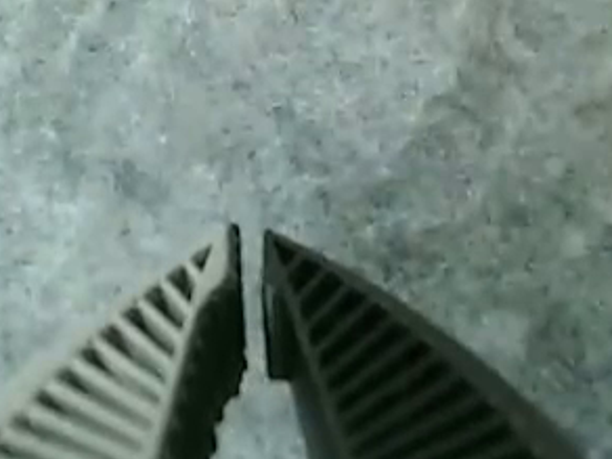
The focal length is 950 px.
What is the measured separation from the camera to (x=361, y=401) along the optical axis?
9.9cm

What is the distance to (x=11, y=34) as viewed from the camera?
15.9cm

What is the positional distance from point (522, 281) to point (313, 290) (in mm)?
46

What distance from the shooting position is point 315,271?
0.122 meters

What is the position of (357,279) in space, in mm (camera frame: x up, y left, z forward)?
(-6, -6, 118)

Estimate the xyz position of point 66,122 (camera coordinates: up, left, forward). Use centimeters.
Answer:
(1.8, 4.0, 15.7)

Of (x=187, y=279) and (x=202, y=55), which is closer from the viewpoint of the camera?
(x=187, y=279)

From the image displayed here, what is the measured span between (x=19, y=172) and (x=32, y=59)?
0.75 inches

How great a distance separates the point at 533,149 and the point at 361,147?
2.7cm

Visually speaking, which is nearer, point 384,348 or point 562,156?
point 384,348

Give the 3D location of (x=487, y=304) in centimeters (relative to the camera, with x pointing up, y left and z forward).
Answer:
(-1.2, -2.8, 14.9)

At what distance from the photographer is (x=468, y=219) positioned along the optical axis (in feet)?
0.494

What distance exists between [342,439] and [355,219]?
0.201 feet

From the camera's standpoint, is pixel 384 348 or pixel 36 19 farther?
pixel 36 19

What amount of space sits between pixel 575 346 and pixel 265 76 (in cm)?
6.4

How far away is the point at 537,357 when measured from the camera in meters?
0.147

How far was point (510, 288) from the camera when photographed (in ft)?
0.489

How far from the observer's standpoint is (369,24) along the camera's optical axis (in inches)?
6.07

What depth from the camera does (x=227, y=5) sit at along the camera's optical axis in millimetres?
156

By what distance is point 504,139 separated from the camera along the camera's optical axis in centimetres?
15.1

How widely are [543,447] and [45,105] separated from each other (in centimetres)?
10.2
